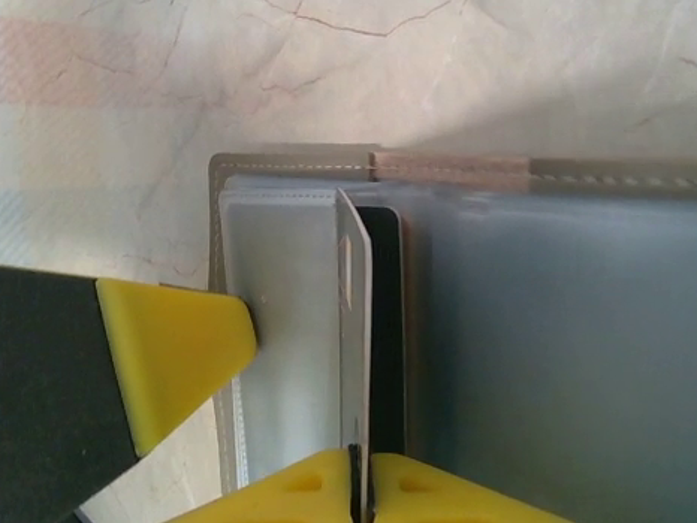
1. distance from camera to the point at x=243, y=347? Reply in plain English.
Estimated at 0.142m.
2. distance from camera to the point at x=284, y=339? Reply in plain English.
Estimated at 0.143m.
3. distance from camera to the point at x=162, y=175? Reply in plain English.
Estimated at 0.199m.
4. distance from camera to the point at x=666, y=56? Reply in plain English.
Estimated at 0.079m.
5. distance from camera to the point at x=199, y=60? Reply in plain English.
Estimated at 0.172m.
